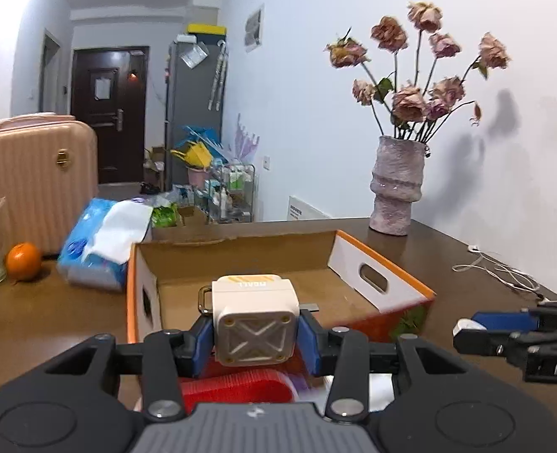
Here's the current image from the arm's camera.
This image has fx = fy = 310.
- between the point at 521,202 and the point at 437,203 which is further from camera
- the point at 437,203
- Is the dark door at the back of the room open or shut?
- The dark door at the back is shut.
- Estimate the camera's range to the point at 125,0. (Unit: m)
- 2.97 m
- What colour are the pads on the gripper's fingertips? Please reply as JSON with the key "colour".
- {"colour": "blue"}
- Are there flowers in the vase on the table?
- Yes, there are flowers in the vase.
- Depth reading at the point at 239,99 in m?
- 2.52 m
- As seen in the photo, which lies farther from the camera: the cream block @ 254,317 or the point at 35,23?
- the point at 35,23
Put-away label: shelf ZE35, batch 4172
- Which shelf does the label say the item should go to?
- Shelf ZE35
